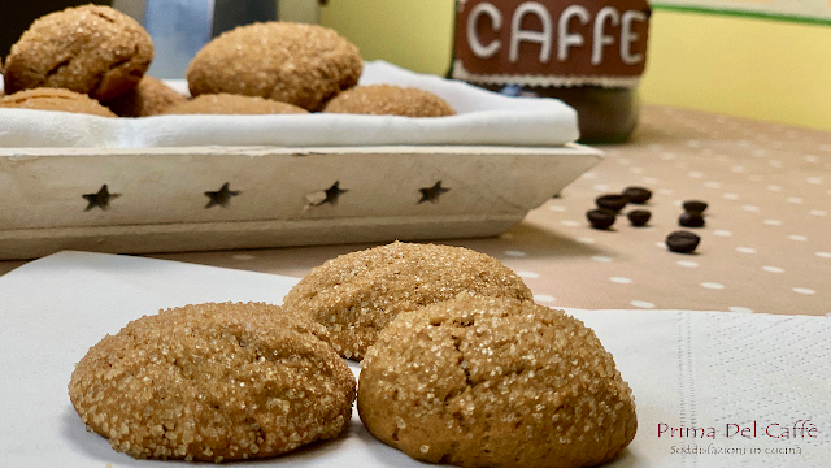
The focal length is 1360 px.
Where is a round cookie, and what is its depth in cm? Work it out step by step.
Position in the image: (214, 384)
Edge pixels: (69, 389), (352, 381)
Apparent size = √((352 - 69)² + (389 - 381)²) = 283 px
Real size ≈ 5.4 cm
Distance = focal length × real size / apparent size = 1360 × 5.4 / 283 = 26.0 cm
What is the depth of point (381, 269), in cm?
31.4
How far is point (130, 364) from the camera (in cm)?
25.9
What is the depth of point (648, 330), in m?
0.323
